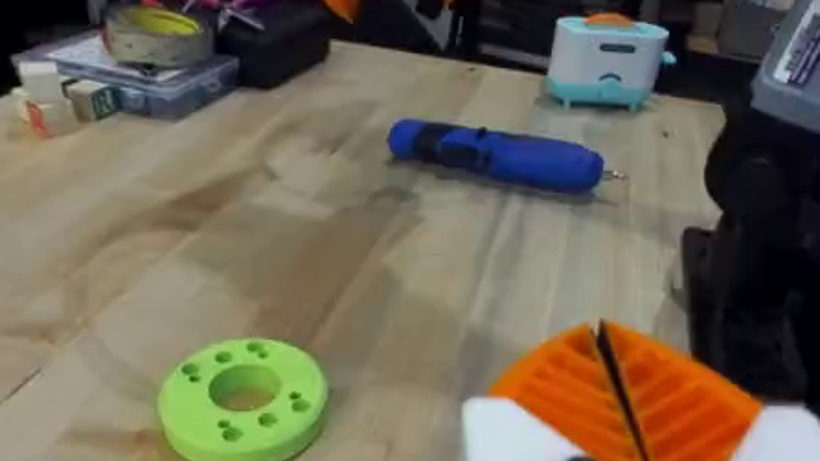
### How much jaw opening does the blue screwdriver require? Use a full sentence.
The real-world width of the blue screwdriver is close to 1.7 inches.

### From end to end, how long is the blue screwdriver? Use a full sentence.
Along its longest axis, the blue screwdriver measures 9.3 inches.

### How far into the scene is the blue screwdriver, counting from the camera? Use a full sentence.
The distance from the camera to the blue screwdriver is 24.1 inches.

